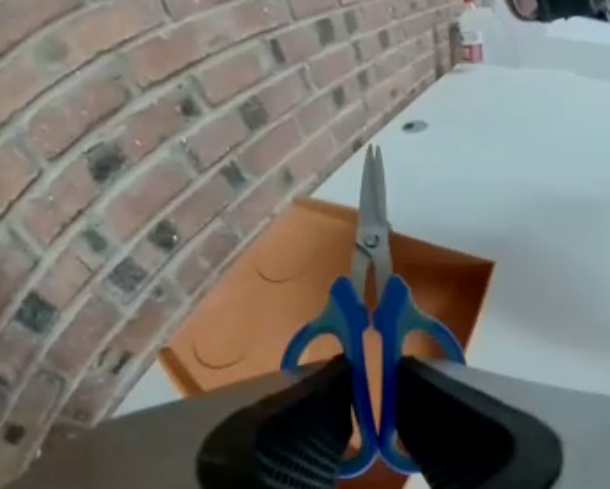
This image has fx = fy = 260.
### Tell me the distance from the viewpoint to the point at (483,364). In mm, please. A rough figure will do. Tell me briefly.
The point at (483,364) is at a depth of 204 mm.

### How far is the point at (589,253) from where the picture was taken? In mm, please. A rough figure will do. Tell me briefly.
The scene depth at the point at (589,253) is 205 mm.

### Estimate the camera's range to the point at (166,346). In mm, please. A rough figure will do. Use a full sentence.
Along the camera's viewing axis, the point at (166,346) is 275 mm out.

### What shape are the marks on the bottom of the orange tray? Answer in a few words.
Round, like circles or arcs

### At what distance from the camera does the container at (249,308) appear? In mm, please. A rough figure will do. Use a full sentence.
The container at (249,308) lies at roughly 268 mm from the camera.

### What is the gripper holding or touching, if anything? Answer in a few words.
Blue-handled scissors

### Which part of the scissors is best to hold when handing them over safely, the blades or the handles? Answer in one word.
Blades

